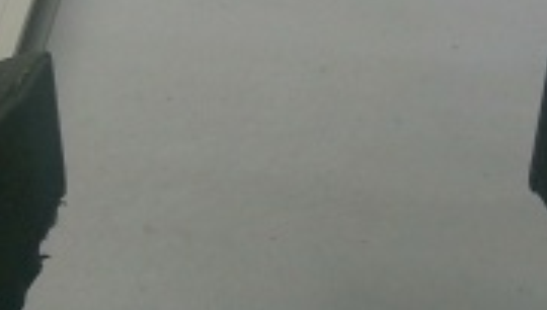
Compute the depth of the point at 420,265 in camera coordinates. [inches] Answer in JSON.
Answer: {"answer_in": 5.5}
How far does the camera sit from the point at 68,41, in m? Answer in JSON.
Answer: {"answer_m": 0.163}
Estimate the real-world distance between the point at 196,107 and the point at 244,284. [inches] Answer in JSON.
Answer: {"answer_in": 1.7}
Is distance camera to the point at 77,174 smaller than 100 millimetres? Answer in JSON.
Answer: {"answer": false}
